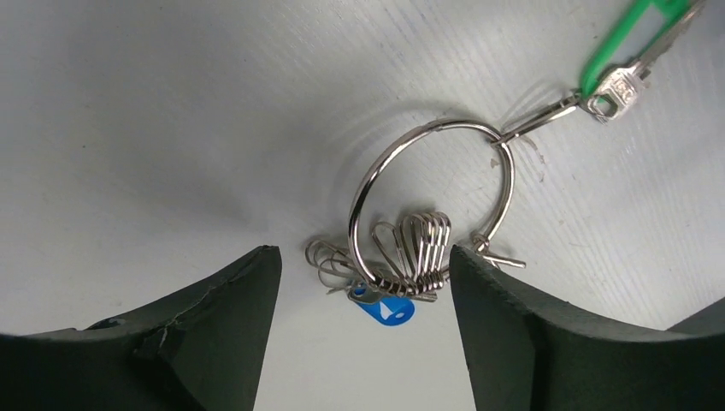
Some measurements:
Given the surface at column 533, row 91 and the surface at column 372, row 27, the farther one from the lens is the surface at column 533, row 91.
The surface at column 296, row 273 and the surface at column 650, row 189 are 19 centimetres apart.
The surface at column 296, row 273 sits 18 centimetres from the camera.
